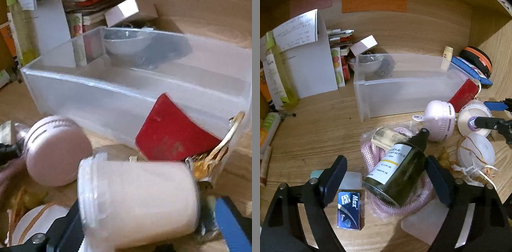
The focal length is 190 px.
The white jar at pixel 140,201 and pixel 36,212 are 8.3 cm apart.
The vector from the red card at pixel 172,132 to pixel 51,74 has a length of 14.1 cm.
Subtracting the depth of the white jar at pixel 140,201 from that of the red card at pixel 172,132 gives 2.8 cm.
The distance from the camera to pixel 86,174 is 10.3 cm.
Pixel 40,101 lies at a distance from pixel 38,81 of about 4.4 cm.
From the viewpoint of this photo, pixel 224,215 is 8.2 cm away.
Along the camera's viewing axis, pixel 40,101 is 25.1 cm out.
